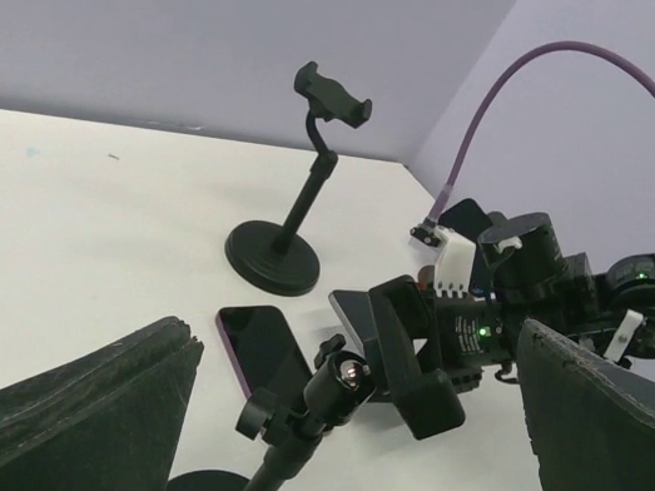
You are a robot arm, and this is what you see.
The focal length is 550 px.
The depth of the spot at pixel (112, 123) is 71.7 centimetres.
The camera depth at the spot at pixel (531, 224) is 38.5 centimetres.
The distance between the camera and the spot at pixel (31, 276) comes out to 46.8 centimetres.
